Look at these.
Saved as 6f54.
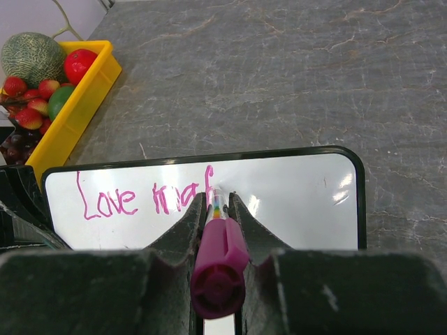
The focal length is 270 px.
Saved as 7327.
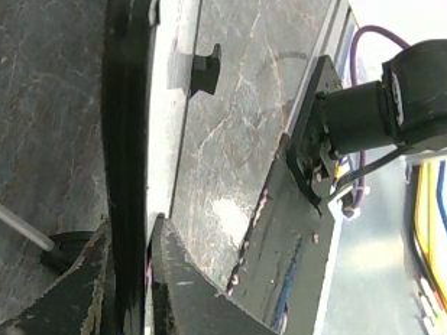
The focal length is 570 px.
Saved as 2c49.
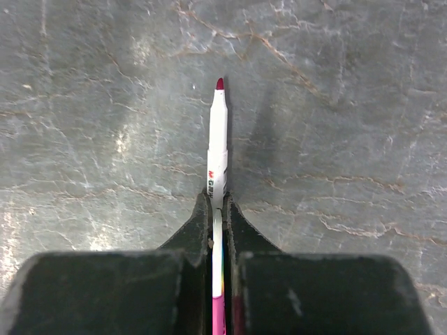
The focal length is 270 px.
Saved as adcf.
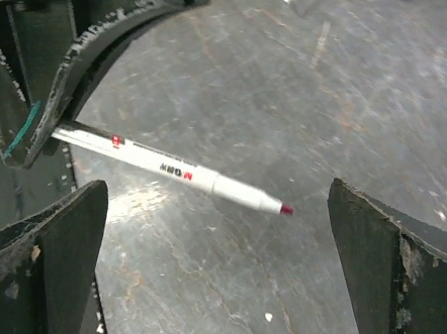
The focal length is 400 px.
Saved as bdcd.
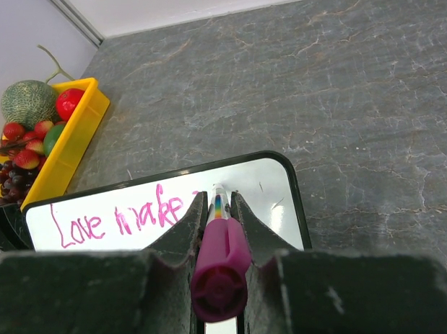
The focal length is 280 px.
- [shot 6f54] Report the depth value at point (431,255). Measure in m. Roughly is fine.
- 0.26m.
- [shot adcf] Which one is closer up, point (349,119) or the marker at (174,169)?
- The marker at (174,169).
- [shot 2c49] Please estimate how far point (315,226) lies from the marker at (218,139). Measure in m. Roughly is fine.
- 0.08m.
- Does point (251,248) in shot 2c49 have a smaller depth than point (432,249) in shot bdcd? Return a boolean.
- True
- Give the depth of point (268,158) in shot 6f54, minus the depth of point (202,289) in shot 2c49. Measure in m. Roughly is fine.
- 0.16m.
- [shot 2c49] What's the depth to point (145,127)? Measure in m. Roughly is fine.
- 0.14m.
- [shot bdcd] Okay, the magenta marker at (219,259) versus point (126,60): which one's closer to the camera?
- The magenta marker at (219,259).
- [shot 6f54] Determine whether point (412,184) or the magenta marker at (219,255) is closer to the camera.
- The magenta marker at (219,255).
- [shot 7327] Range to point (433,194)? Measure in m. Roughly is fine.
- 0.93m.
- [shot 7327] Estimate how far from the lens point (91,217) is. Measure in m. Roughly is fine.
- 0.27m.
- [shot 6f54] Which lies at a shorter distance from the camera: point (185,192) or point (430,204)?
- Point (185,192).
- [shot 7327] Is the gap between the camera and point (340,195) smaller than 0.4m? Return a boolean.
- False
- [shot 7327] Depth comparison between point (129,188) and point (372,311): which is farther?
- Point (372,311).
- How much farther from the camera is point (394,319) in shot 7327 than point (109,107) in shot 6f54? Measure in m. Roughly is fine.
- 0.15m.
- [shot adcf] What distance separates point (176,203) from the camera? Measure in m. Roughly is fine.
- 0.42m.
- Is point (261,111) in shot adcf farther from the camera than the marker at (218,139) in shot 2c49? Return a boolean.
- True
